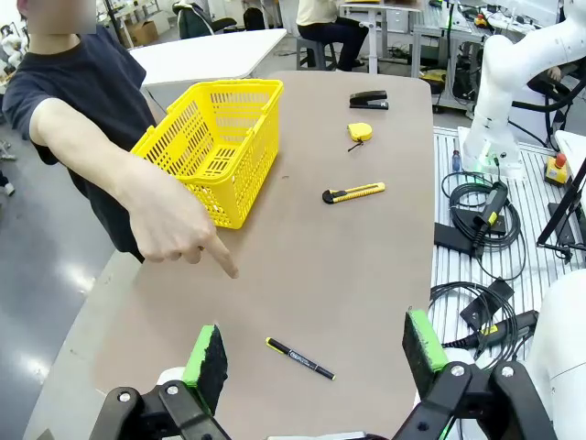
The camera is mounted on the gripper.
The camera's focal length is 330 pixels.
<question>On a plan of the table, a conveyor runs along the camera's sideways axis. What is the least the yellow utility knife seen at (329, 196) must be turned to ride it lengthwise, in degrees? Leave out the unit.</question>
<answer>13</answer>
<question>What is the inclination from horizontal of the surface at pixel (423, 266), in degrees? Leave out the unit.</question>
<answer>0</answer>
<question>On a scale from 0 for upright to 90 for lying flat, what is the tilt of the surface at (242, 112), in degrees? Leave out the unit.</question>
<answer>5</answer>
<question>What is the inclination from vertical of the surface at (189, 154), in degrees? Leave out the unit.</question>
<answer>5</answer>
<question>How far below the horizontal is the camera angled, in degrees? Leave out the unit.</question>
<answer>50</answer>
